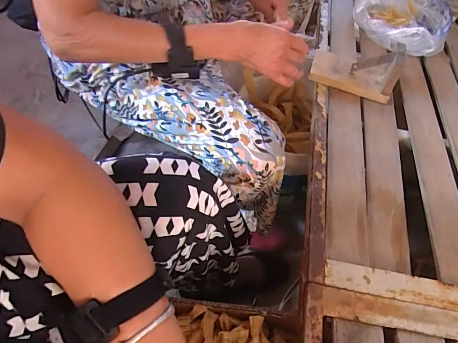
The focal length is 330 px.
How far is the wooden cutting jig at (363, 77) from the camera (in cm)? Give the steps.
Edges: (315, 52), (398, 79)
True size ≈ 16.9 cm
Size in pixels = sqrt((398 - 315)^2 + (79 - 52)^2) = 87 px
Depth = focal length * true size / size in pixels = 330 * 16.9 / 87 = 64.1 cm
